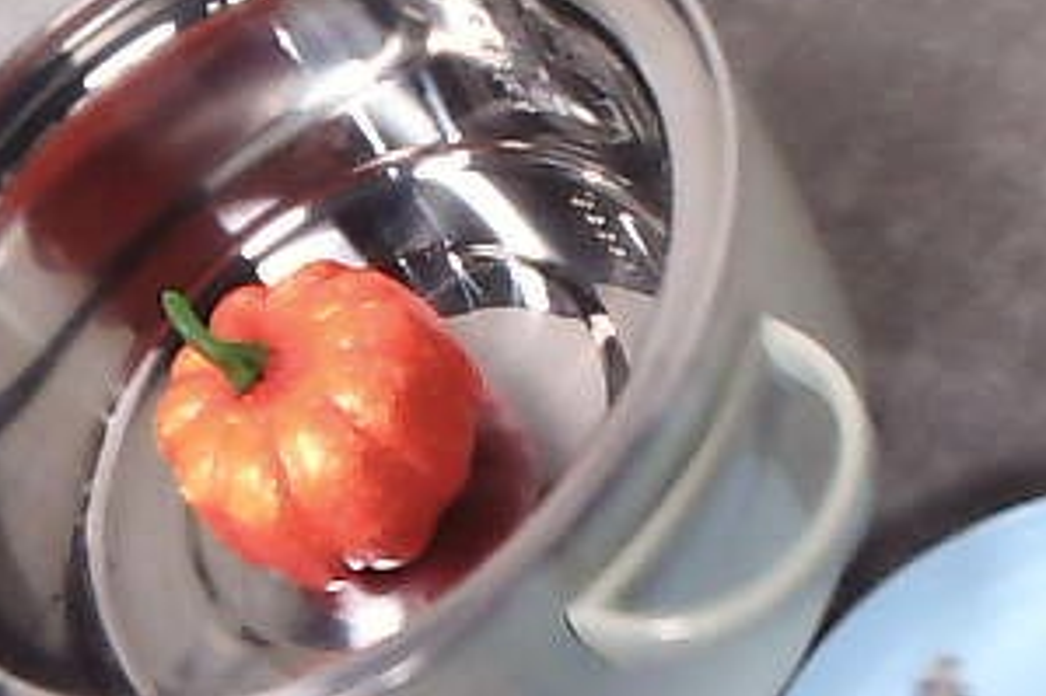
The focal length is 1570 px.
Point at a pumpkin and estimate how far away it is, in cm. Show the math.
Position in the image: (320, 417)
Opposite edges: (234, 554), (409, 292)
Apparent size = sqrt((409 - 234)^2 + (554 - 292)^2) = 315 px
Actual size ≈ 7.6 cm
Depth = focal length * actual size / apparent size = 1570 * 7.6 / 315 = 37.9 cm
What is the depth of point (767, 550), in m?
0.319
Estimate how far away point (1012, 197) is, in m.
0.440
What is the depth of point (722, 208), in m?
0.311
